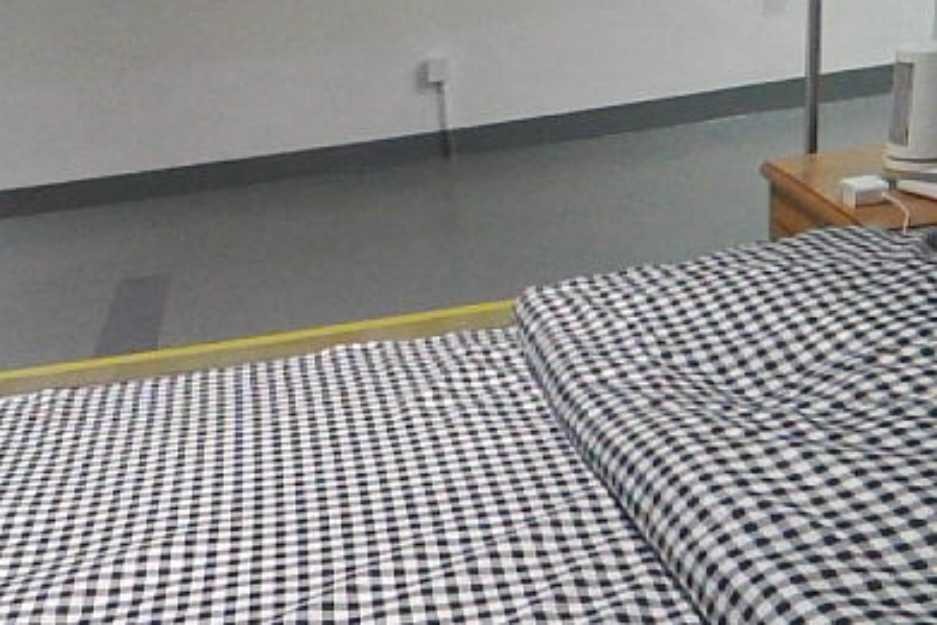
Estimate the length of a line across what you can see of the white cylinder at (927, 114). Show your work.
True size ≈ 17.9 cm
Edge pixels: (926, 160), (930, 43)
Size in pixels = √((930 - 926)² + (160 - 43)²) = 117 px
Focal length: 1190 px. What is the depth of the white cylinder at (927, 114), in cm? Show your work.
Depth = focal length × true size / size in pixels = 1190 × 17.9 / 117 = 182.1 cm
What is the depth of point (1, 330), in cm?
346.8
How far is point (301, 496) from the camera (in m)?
1.166
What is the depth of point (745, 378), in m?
1.156
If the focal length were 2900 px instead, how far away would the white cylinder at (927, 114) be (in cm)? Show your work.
Depth = focal length × true size / size in pixels = 2900 × 17.9 / 117 = 443.7 cm
